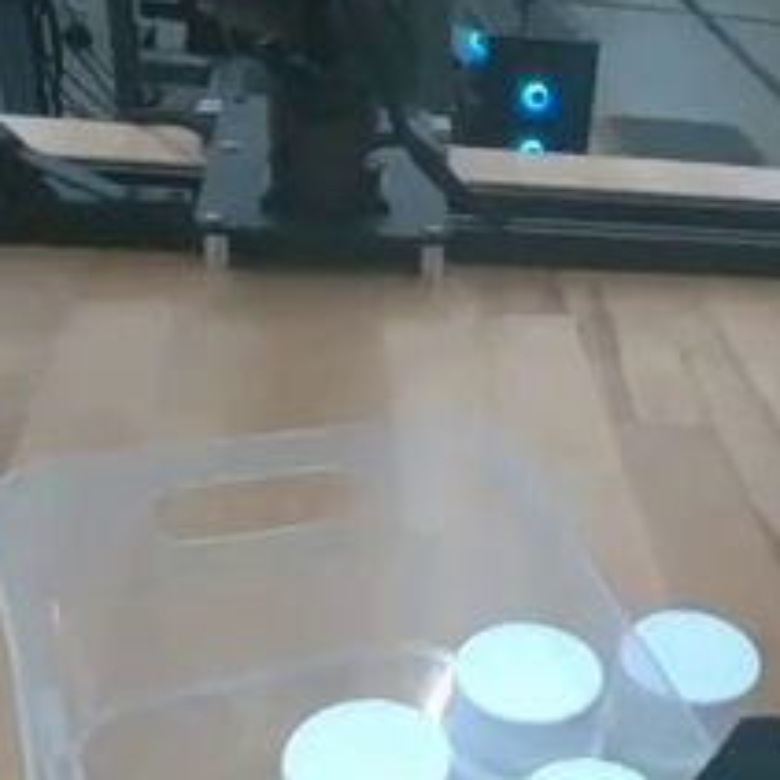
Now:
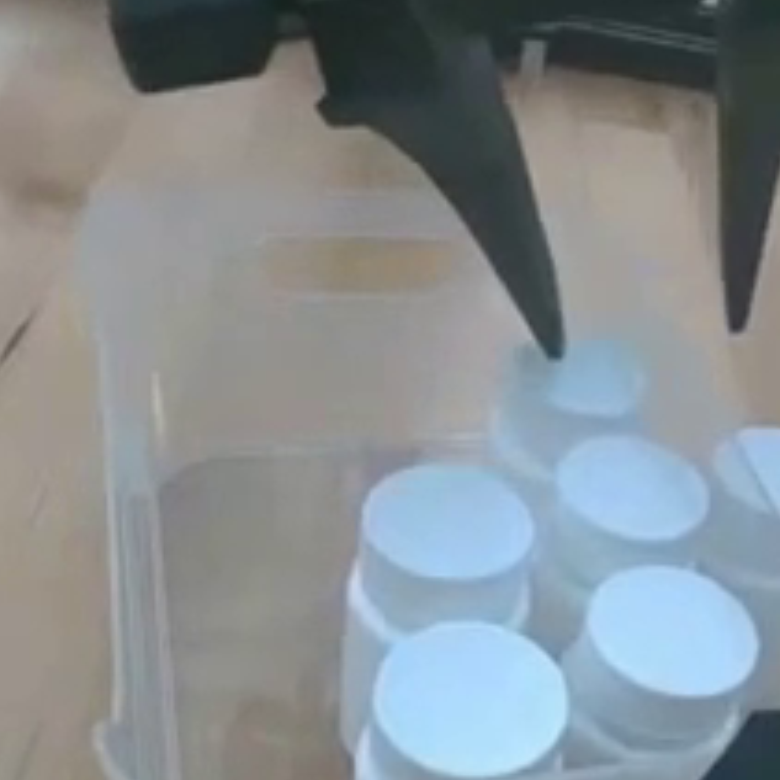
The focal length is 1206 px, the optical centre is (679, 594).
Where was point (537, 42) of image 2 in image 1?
[434, 246]
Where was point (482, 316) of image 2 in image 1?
[382, 537]
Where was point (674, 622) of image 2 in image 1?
out of view
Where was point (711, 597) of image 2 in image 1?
out of view
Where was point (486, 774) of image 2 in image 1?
out of view
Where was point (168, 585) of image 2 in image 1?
out of view
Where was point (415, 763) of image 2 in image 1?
out of view
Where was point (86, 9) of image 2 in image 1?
out of view
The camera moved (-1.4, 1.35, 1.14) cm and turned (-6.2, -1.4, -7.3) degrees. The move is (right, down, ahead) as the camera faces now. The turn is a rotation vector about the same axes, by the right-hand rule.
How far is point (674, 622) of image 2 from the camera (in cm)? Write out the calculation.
Match in image 1: out of view, so can't triangulate
Estimated depth ~ 24.4 cm
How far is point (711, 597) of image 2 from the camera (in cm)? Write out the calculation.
Match in image 1: out of view, so can't triangulate
Estimated depth ~ 25.2 cm
